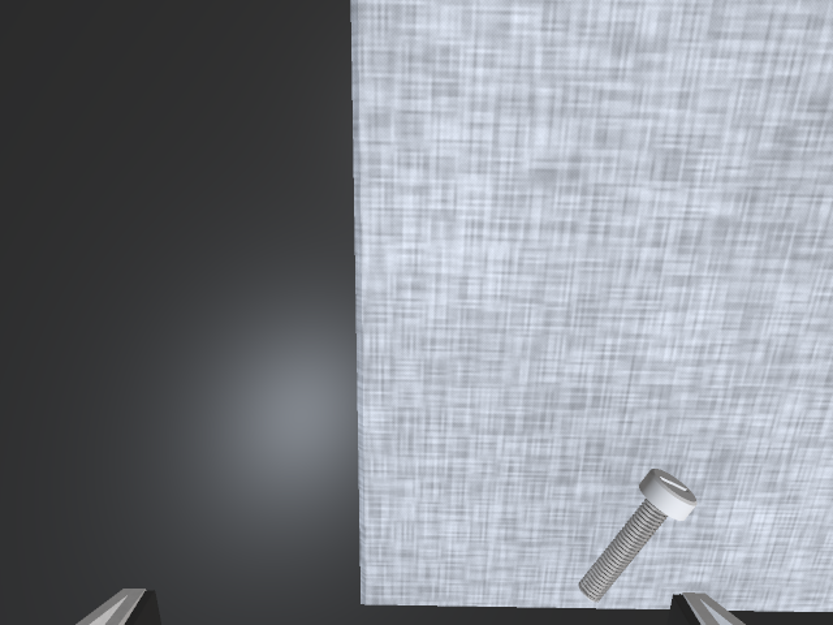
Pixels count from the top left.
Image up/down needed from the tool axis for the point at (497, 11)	up
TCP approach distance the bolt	6cm
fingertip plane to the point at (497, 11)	7cm
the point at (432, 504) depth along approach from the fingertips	8cm
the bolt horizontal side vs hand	right
